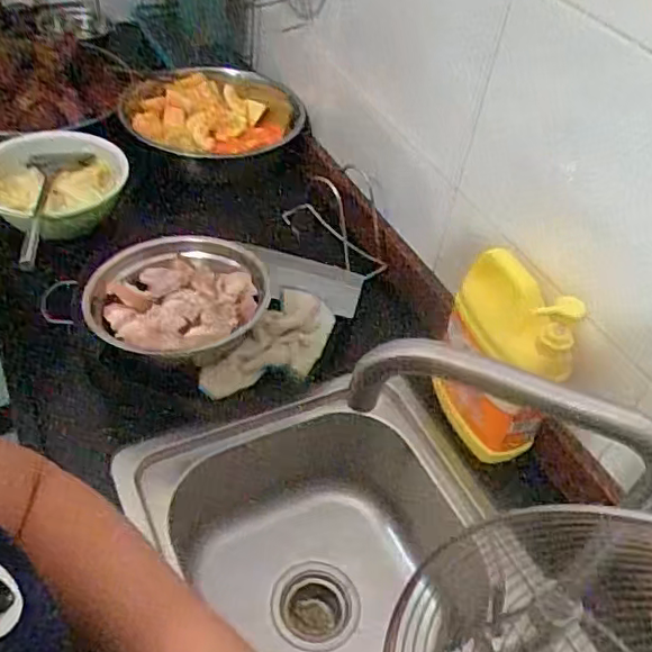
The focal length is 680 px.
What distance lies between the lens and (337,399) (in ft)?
2.67

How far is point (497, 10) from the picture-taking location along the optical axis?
2.644 ft

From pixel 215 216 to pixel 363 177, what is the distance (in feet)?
0.82

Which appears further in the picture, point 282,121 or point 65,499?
point 282,121

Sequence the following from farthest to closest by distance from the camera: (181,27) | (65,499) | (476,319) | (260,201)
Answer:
(181,27), (260,201), (476,319), (65,499)

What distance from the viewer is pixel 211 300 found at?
31.55 inches

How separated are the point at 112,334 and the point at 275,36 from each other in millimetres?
660

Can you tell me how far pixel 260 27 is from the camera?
1177mm

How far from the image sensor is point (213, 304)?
79.3 centimetres

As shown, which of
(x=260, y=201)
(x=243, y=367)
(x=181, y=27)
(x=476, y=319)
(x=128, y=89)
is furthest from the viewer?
(x=181, y=27)

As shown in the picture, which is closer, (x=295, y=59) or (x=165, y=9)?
(x=295, y=59)

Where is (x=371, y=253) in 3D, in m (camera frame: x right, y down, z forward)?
(0.069, -0.111, 1.036)

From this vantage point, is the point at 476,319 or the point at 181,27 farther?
the point at 181,27

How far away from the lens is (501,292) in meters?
0.68

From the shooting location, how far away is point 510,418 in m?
0.75

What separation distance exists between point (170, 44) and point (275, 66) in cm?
32.1

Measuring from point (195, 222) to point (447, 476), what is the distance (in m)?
0.59

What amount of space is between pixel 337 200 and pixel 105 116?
1.476 ft

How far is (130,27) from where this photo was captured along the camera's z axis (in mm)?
1476

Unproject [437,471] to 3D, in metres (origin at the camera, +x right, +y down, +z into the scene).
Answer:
(0.142, 0.185, 0.864)

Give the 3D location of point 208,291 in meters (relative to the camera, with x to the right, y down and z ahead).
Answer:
(-0.140, -0.041, 0.809)

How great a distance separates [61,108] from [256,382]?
2.116 ft

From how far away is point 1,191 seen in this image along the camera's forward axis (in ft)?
3.17
